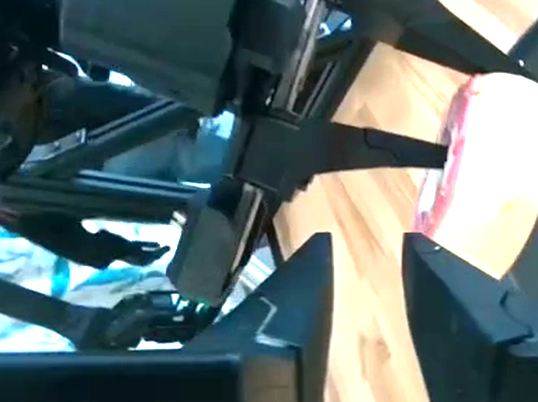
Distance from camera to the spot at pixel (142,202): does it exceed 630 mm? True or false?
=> false
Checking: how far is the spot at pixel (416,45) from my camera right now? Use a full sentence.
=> The distance between the lens and the spot at pixel (416,45) is 154 mm.
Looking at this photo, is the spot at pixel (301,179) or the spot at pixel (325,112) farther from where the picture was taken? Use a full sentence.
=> Comparing the spot at pixel (325,112) and the spot at pixel (301,179), the more distant object is the spot at pixel (325,112).
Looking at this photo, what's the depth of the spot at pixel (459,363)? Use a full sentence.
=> In this image, the depth of the spot at pixel (459,363) is roughly 71 mm.
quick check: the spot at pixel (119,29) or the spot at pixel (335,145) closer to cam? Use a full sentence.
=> From the camera's viewpoint, the closer of the spot at pixel (119,29) and the spot at pixel (335,145) is the spot at pixel (119,29).
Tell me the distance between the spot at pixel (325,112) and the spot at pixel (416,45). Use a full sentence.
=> A string stretched from the spot at pixel (325,112) to the spot at pixel (416,45) would measure 269 mm.
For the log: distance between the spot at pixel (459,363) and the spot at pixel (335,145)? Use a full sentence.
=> The vector from the spot at pixel (459,363) to the spot at pixel (335,145) has a length of 92 mm.
